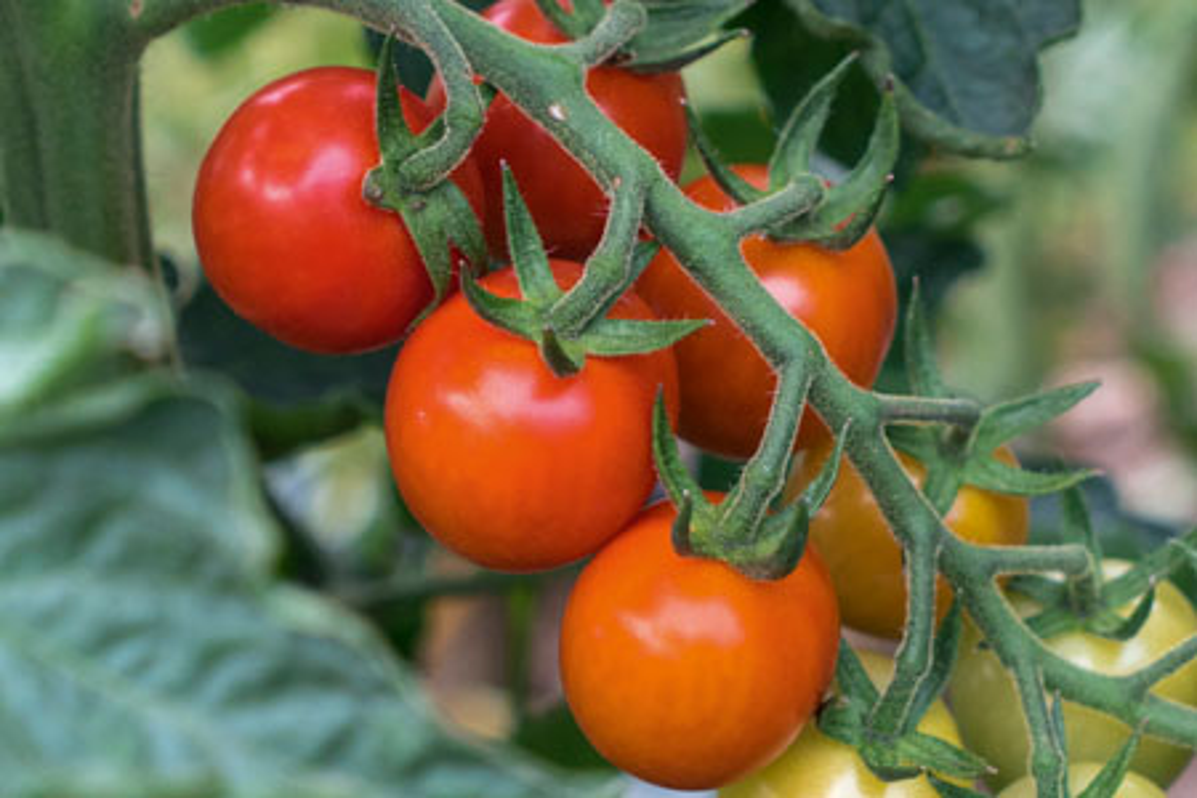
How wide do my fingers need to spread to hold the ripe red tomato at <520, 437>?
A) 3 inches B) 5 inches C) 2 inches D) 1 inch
D

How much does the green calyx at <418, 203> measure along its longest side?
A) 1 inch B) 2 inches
A

